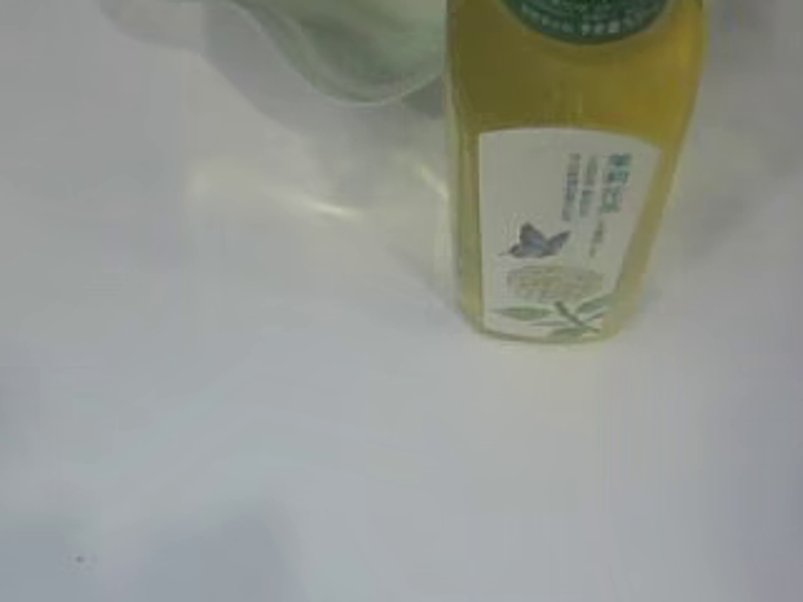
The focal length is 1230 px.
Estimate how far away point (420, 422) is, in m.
0.391
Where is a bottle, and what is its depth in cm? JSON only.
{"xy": [573, 3], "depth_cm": 26.0}
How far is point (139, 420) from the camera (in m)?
0.383
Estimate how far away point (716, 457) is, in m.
0.396
